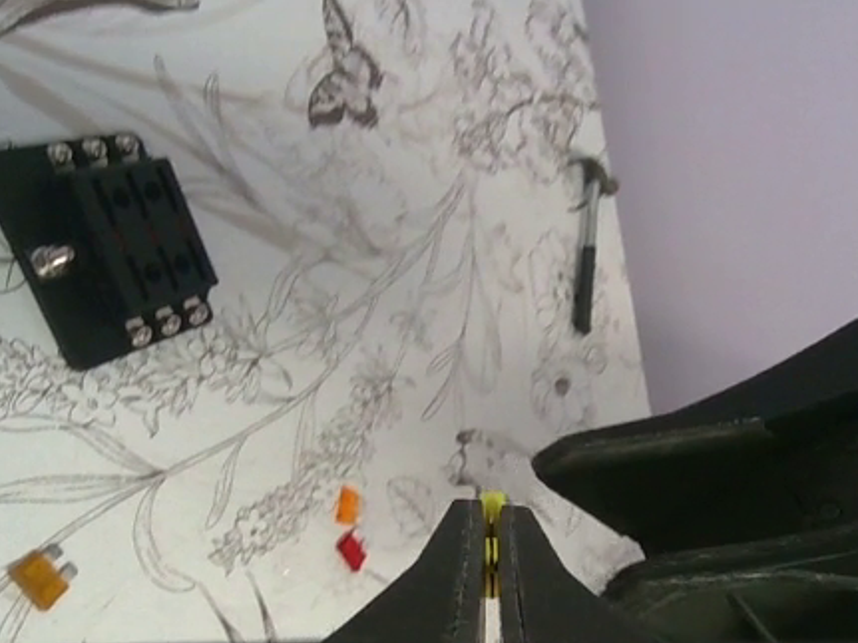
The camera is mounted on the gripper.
the fuse box measured width ... 6.8 centimetres.
depth at the fuse box ... 29.6 centimetres.
